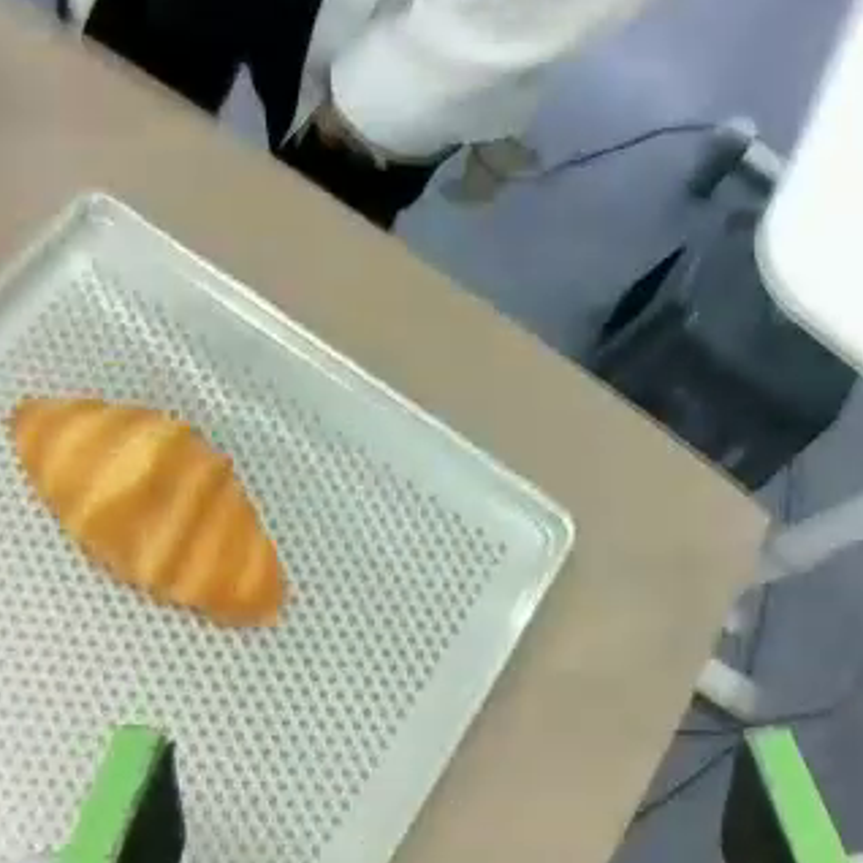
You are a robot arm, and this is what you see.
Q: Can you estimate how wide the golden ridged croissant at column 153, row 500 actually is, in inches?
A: I'd put it at 2.7 inches.
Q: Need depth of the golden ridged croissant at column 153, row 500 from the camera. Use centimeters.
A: I'd estimate 39.3 centimeters.
